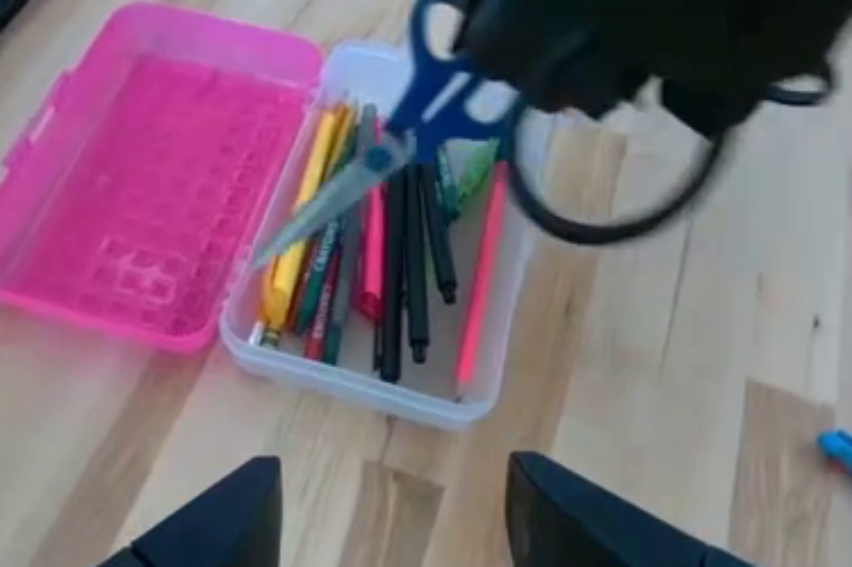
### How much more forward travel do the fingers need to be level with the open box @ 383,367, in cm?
Roughly 24.3 cm ahead of the tips.

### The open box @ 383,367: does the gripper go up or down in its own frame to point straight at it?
You'd move down.

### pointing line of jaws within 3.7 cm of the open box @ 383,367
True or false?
False

